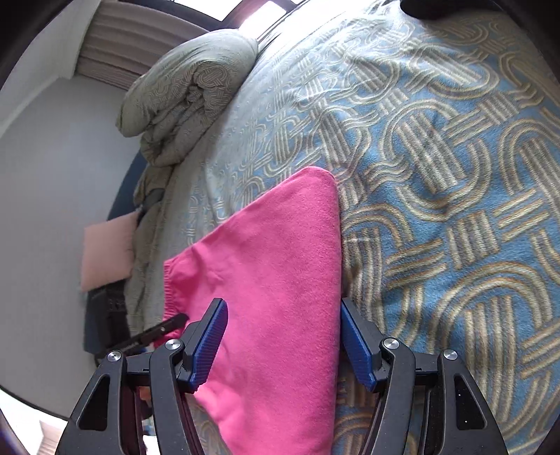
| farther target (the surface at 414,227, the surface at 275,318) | The surface at 275,318. |
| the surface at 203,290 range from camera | 24.0 centimeters. |
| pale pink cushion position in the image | 107,252 |
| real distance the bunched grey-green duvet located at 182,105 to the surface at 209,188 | 48.0 centimeters. |
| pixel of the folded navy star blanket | No folded navy star blanket in view. |
